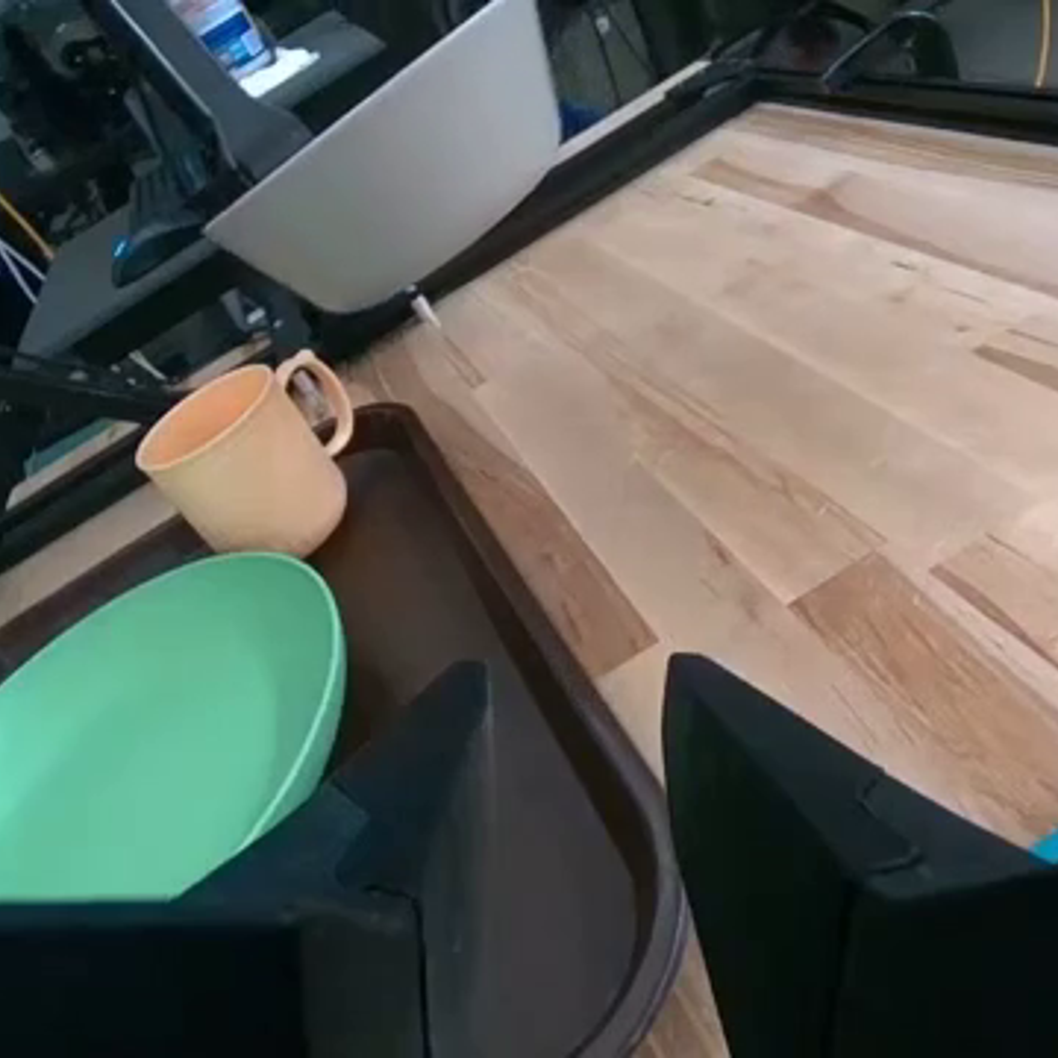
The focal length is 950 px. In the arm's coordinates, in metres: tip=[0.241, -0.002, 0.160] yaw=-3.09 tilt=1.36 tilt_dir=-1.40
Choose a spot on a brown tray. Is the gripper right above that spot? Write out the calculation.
Brown tray: pixel (577, 915)
Spot straight below the gripper: below the image
Error right in the image: about -0.072 m
Error up in the image: about 0.093 m
Image right, in the arm's axes = (cos(yaw), sin(yaw)) = (cos(-3.09), sin(-3.09)) = (-0.999, -0.052)
Image up, in the arm's axes = (-sin(yaw), cos(yaw)) = (0.052, -0.999)
Move = error right * image right + error up * image up = -0.072 * (-0.999, -0.052) + 0.093 * (0.052, -0.999) = (0.077, -0.089) m
Goal = tip + move = (0.241, -0.002) + (0.077, -0.089) = (0.318, -0.091) m
Length of the move = sqrt(0.077^2 + (-0.089)^2) = 0.118 m
Lined up (within 0.02 m)? 0.118 >= 0.02, so no
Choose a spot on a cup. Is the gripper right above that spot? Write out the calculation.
Cup: pixel (233, 454)
Spot straight below the gripper: below the image
Error right in the image: about -0.197 m
Error up in the image: about 0.340 m
Image right, in the arm's axes = (cos(yaw), sin(yaw)) = (cos(-3.09), sin(-3.09)) = (-0.999, -0.052)
Image up, in the arm's axes = (-sin(yaw), cos(yaw)) = (0.052, -0.999)
Move = error right * image right + error up * image up = -0.197 * (-0.999, -0.052) + 0.340 * (0.052, -0.999) = (0.214, -0.329) m
Goal = tip + move = (0.241, -0.002) + (0.214, -0.329) = (0.455, -0.331) m
Length of the move = sqrt(0.214^2 + (-0.329)^2) = 0.392 m
Lined up (within 0.02 m)? 0.392 >= 0.02, so no
